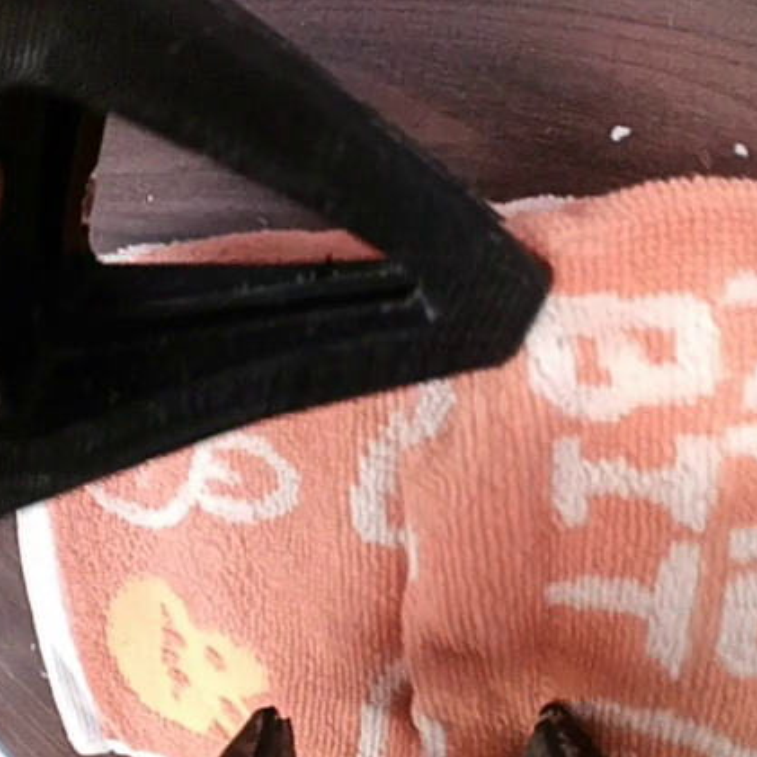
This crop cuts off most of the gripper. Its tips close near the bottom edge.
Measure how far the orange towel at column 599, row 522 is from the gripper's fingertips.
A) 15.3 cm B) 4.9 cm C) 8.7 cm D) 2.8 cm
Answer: B) 4.9 cm
